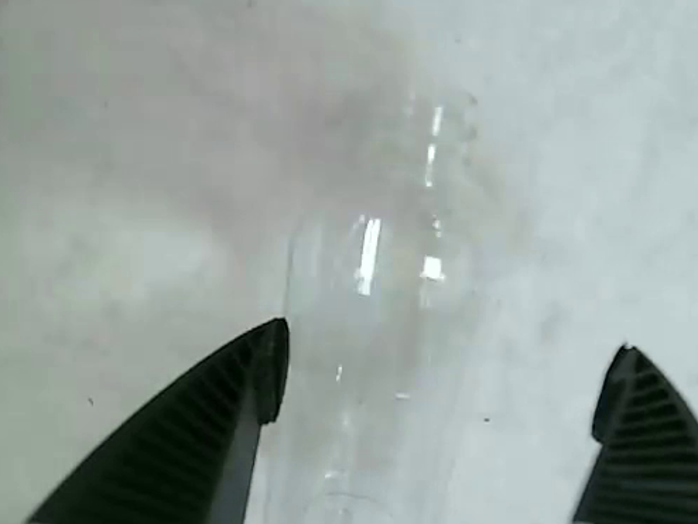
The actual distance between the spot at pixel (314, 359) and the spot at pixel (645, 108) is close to 10.2 centimetres.
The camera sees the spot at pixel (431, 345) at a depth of 17.3 centimetres.
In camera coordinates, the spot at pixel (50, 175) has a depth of 15.9 centimetres.
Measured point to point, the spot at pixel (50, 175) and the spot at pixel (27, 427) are 7.6 centimetres apart.
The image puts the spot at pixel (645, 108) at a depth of 15.1 centimetres.
